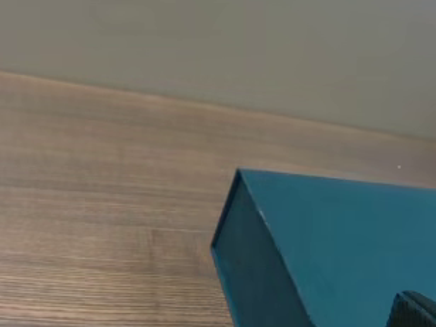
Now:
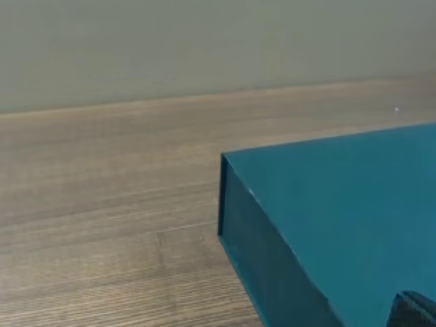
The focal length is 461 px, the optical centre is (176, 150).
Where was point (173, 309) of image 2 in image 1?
[155, 308]
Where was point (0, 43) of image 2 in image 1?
[36, 4]
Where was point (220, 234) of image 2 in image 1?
[213, 246]
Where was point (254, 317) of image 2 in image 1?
out of view
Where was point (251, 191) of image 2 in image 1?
[261, 213]
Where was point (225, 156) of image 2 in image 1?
[241, 172]
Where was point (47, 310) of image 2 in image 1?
[31, 280]
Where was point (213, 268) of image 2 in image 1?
[200, 277]
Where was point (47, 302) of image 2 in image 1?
[32, 271]
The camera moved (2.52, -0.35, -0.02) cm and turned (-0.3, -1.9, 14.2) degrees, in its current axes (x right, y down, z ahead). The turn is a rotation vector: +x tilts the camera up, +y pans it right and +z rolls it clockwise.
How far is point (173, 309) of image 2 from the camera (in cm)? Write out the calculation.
Match in image 1: (155, 308)
Lens distortion: small
Without the rotation = (155, 308) rotated by (0.3, 1.9, -14.2) degrees = (209, 304)
Disparity in x = 209 - 173 = 36 px
Pixels from centre = 209 - 176 = 33 px
Depth = (focal length × move right - pixels from centre × move ahead) / disparity = (461 × 2.52 - 33 × (-0.02)) / 36 = (1161.72 - (-0.66)) / 36 = 1162.38 / 36 = 32.3 cm
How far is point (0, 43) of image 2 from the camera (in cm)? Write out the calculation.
Match in image 1: (36, 4)
Lens distortion: small
Without the rotation = (36, 4) rotated by (0.3, 1.9, -14.2) degrees = (21, 40)
Disparity in x = 21 - 0 = 21 px
Pixels from centre = 21 - 176 = -155 px
Depth = (focal length × move right - pixels from centre × move ahead) / disparity = (461 × 2.52 - (-155) × (-0.02)) / 21 = (1161.72 - 3.1) / 21 = 1158.62 / 21 = 55.2 cm
